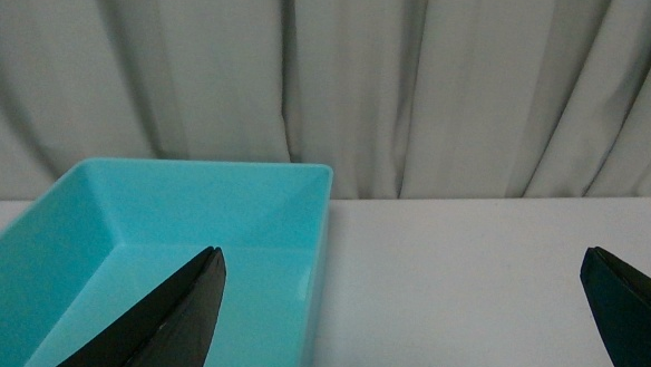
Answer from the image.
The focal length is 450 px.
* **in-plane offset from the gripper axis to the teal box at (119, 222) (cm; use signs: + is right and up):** [-25.5, -22.0]
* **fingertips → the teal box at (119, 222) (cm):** 44.3
